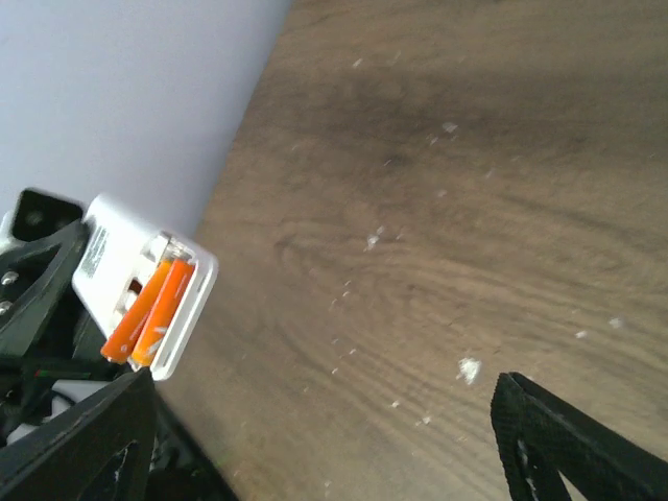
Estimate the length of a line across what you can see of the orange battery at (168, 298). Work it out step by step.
Actual size ~ 4.2 cm
Edges: (139, 364), (185, 262)
Size in the image = sqrt((185 - 139)**2 + (364 - 262)**2) = 112 px
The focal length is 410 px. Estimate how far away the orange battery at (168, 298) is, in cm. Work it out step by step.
Depth = focal length * actual size / size in the image = 410 * 4.2 / 112 = 15.4 cm
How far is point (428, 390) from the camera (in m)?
0.355
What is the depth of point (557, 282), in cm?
31.2
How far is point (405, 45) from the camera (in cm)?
47.7
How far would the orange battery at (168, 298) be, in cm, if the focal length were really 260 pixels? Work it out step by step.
Depth = focal length * actual size / size in the image = 260 * 4.2 / 112 = 9.8 cm
